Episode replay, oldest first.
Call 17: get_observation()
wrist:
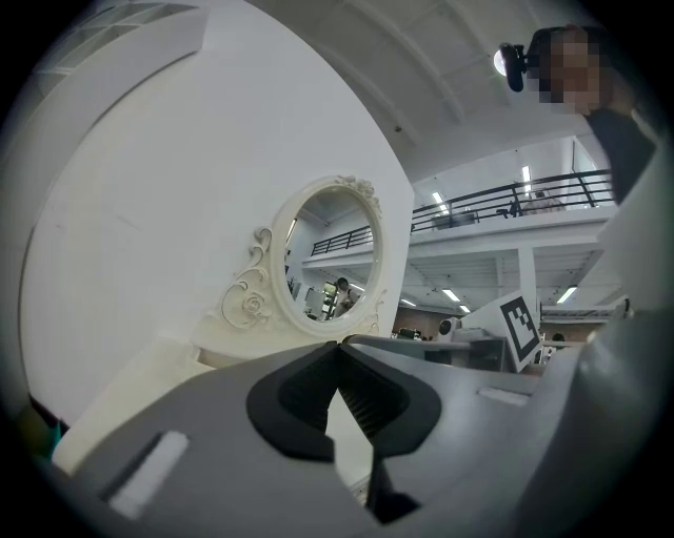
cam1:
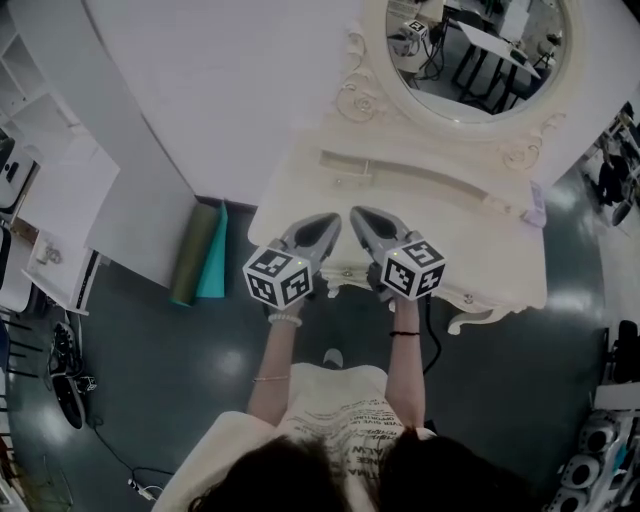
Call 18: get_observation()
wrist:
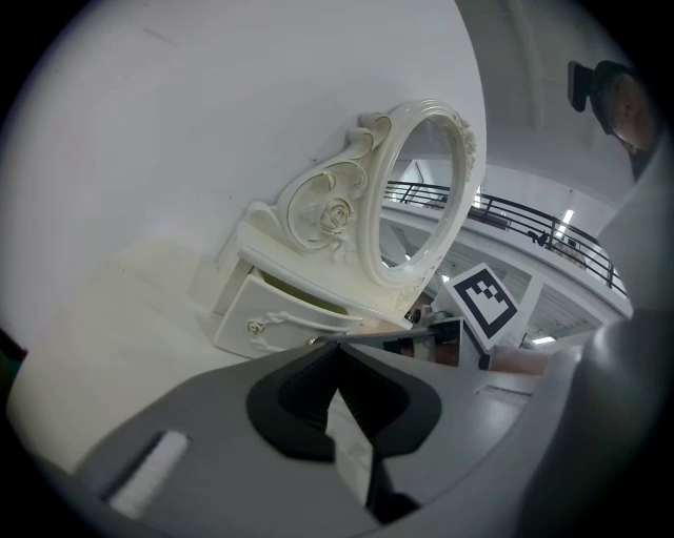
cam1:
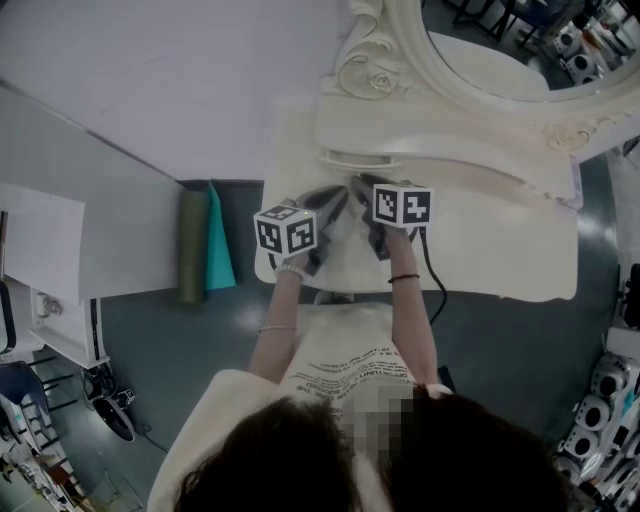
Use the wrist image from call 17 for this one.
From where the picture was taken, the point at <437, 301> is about 209 inches away.
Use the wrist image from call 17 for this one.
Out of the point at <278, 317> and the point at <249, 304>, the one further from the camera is the point at <278, 317>.
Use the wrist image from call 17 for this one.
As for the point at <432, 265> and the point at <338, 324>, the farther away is the point at <432, 265>.
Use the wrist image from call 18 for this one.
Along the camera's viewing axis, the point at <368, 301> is 19 inches out.
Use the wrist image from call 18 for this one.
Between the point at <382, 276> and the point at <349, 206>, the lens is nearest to the point at <349, 206>.
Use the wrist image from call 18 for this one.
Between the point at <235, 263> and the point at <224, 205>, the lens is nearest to the point at <235, 263>.
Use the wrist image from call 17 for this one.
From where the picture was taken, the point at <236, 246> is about 18 inches away.
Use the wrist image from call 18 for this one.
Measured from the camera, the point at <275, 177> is 9 inches away.
